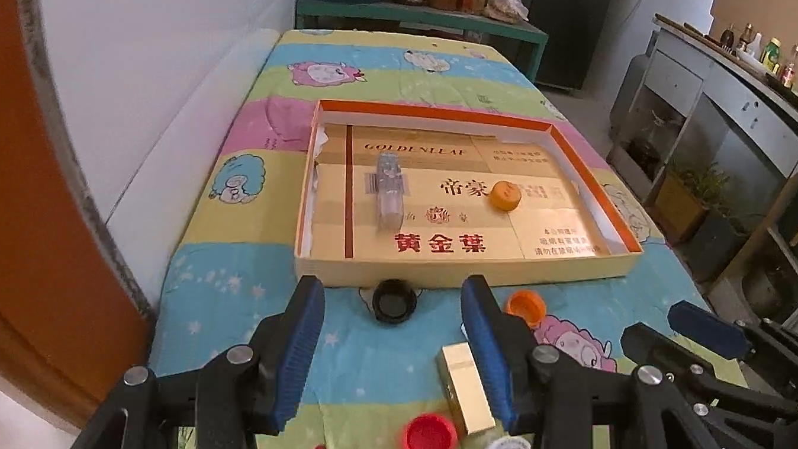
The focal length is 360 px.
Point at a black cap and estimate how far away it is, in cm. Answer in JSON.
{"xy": [393, 300], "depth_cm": 23.8}
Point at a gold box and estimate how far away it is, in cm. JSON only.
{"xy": [465, 386], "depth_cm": 18.9}
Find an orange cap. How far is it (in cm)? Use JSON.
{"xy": [505, 195], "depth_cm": 33.4}
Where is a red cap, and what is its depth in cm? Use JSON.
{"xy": [430, 436], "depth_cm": 17.4}
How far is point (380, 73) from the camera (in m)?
0.571
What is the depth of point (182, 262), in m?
0.239
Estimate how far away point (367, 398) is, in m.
0.190
